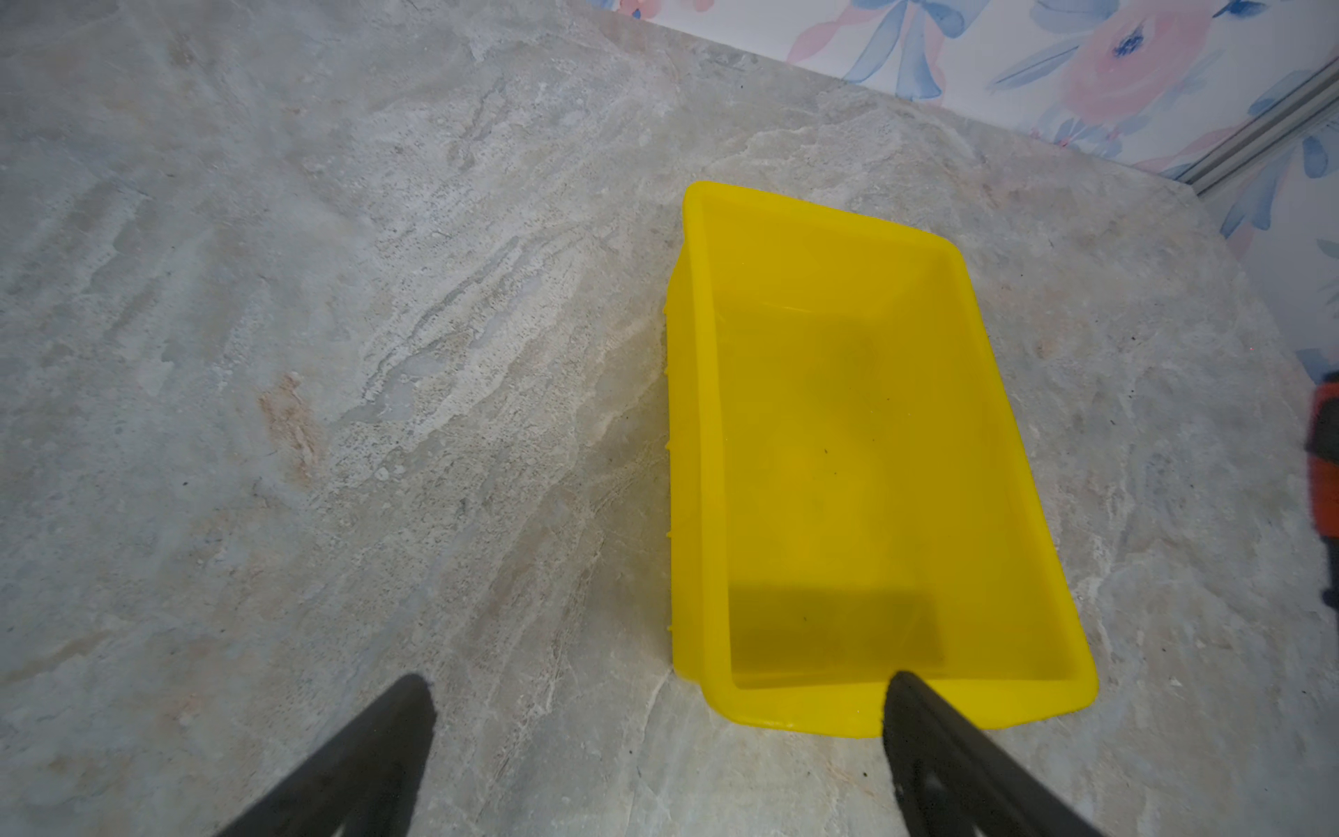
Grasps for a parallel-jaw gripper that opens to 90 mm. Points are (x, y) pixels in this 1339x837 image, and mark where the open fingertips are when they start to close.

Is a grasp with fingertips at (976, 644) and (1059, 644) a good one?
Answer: No

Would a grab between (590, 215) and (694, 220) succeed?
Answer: No

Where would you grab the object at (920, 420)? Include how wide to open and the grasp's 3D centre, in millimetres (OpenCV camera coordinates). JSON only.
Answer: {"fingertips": [[625, 435], [746, 425]], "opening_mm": 61, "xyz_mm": [13, 1, 222]}

